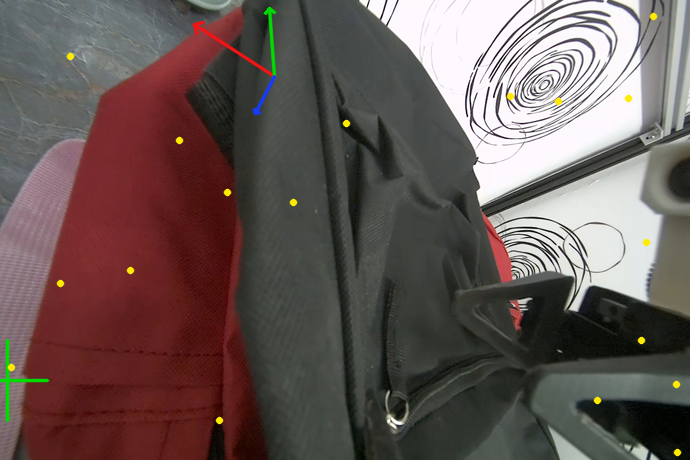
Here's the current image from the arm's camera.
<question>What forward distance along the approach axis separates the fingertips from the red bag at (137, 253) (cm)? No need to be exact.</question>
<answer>3 cm.</answer>
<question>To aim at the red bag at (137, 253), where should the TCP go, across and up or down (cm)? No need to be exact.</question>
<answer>Left: 8 cm, up: 4 cm.</answer>
